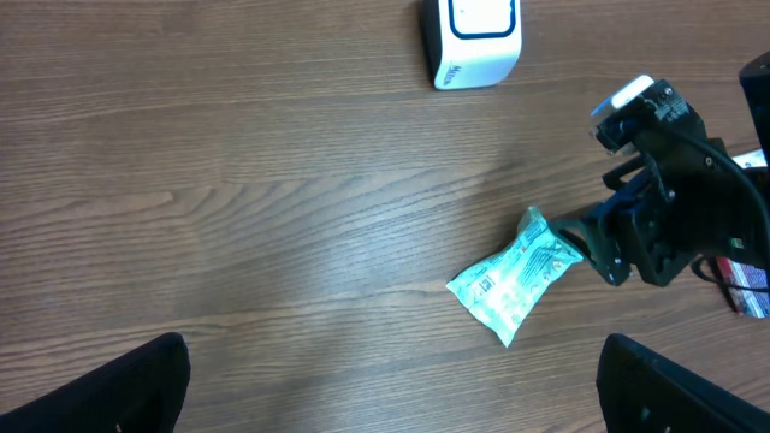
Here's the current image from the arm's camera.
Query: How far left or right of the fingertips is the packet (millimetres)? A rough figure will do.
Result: 115 to the right
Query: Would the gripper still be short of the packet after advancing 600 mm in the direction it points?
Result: Nope.
